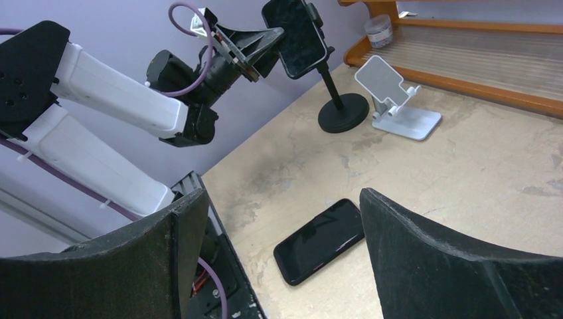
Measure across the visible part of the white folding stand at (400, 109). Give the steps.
True size: about 15.7 cm
Opposite edges: (355, 76), (430, 131)
Size in the image = sqrt((430 - 355)^2 + (131 - 76)^2) = 93 px
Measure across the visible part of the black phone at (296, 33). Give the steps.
True size: about 6.5 cm
Opposite edges: (279, 41), (316, 25)
Size in the image = sqrt((316 - 279)^2 + (41 - 25)^2) = 40 px
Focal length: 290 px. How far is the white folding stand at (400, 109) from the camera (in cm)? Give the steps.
Depth = focal length * true size / size in the image = 290 * 15.7 / 93 = 49.0 cm
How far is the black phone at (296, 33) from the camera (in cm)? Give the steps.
Depth = focal length * true size / size in the image = 290 * 6.5 / 40 = 47.1 cm
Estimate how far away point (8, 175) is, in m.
0.586
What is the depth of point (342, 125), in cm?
58.6
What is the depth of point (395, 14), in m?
0.721
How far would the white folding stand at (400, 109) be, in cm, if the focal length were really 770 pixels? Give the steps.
Depth = focal length * true size / size in the image = 770 * 15.7 / 93 = 130.0 cm
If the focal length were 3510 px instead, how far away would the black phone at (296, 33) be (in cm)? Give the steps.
Depth = focal length * true size / size in the image = 3510 * 6.5 / 40 = 570.4 cm
